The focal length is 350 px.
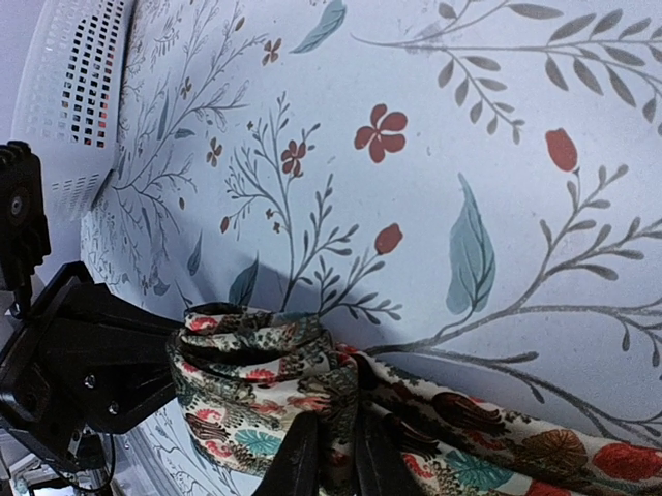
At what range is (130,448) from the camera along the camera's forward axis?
1.128 ft

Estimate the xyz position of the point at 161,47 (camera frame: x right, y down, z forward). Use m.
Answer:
(-0.131, -0.152, 0.220)

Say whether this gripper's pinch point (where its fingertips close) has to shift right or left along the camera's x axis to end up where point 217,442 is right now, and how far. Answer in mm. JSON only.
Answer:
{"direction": "left", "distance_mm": 40}

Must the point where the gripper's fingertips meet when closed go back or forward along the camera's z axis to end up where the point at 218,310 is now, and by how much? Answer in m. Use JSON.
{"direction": "forward", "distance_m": 0.023}

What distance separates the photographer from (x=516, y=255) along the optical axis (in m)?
0.070

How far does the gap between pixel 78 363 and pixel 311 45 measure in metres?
0.154

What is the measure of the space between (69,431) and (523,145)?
20.3cm

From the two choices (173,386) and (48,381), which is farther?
(173,386)

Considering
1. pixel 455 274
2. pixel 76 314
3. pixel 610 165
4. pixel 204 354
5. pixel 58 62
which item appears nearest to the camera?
pixel 610 165

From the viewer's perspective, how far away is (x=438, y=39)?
7.9 cm

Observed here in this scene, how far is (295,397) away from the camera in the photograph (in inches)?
3.27

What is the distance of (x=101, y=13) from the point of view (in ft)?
0.865

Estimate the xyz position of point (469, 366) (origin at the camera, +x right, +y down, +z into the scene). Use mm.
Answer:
(33, 29, 77)

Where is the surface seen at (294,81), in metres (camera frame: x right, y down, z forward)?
(-0.014, -0.059, 0.116)

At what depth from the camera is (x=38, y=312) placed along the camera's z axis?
4.98 inches

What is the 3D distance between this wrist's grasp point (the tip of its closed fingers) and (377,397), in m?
0.014

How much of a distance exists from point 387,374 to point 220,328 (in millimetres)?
53

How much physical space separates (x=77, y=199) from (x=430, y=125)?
37.9cm

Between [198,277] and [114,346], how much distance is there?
0.058 meters

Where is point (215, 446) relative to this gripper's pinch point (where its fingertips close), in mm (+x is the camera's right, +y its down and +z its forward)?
(-42, 17, 10)

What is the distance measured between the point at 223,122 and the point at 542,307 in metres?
0.144

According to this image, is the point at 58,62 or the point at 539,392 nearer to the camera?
the point at 539,392

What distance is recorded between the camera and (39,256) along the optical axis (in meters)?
0.114

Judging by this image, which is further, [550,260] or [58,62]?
[58,62]

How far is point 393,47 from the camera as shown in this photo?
0.290ft

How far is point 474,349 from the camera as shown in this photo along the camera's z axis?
0.077 meters

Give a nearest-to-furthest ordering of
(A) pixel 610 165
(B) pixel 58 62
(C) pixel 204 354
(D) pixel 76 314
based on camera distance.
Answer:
(A) pixel 610 165 < (C) pixel 204 354 < (D) pixel 76 314 < (B) pixel 58 62
